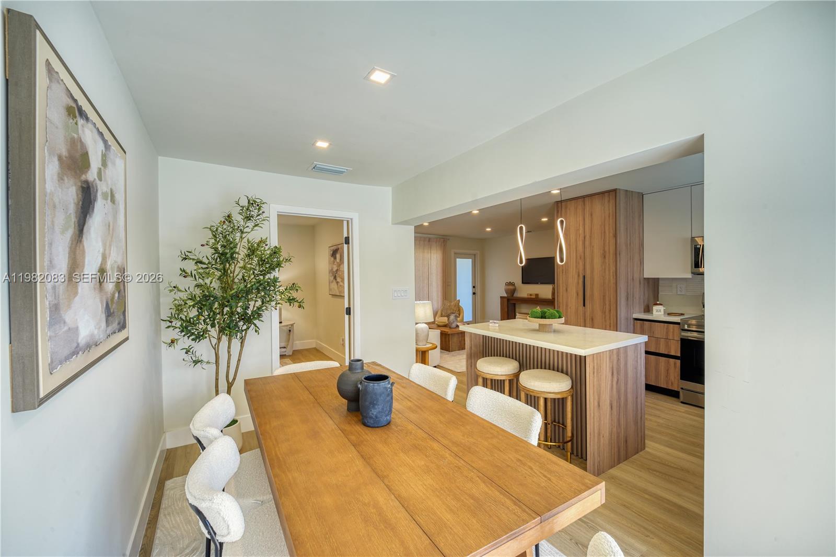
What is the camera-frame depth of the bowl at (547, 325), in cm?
292.6
